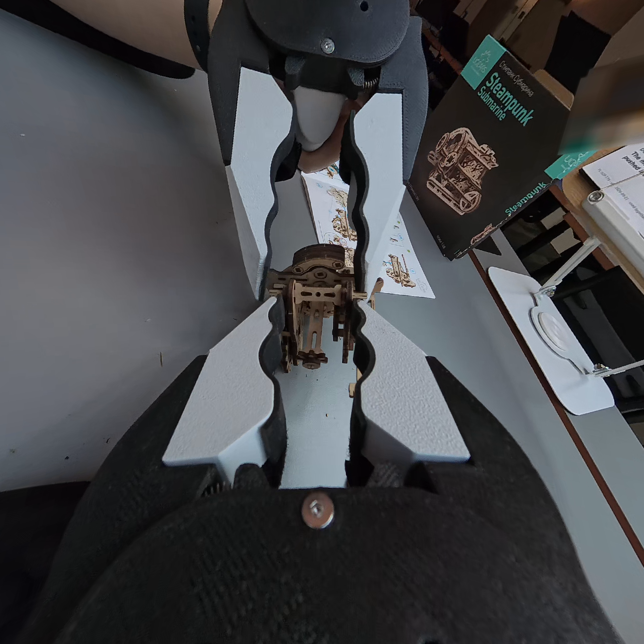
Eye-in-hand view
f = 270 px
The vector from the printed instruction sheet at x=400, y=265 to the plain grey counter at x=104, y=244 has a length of 10.6 in.
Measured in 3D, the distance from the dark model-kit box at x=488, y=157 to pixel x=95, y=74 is 15.8 in.
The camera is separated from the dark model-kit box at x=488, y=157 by 12.5 in.
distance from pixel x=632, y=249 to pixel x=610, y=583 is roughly 11.9 in
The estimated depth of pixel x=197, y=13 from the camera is 7.3 in.
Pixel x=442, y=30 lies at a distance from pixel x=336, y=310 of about 114.1 in.
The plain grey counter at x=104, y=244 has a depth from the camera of 6.7 in.
